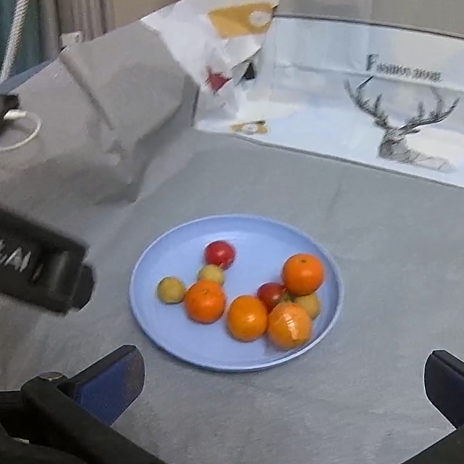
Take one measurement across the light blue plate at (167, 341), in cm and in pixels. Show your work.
Real span ≈ 19.5 cm
Edges: (129, 293), (343, 293)
Span in pixels = 343 - 129 = 214 px
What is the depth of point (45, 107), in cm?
38.8
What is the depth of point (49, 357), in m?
0.338
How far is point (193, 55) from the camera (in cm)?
59.7
